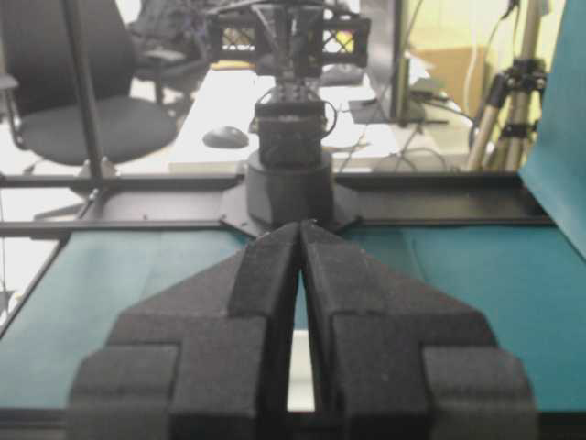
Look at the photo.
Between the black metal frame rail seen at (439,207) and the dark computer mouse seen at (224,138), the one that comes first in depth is the black metal frame rail.
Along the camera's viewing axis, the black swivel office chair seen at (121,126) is 2149 mm out.
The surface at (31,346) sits 605 mm from the camera.
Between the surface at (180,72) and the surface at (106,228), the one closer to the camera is the surface at (106,228).
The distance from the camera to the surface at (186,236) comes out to 804 mm.
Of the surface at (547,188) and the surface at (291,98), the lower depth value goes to the surface at (291,98).
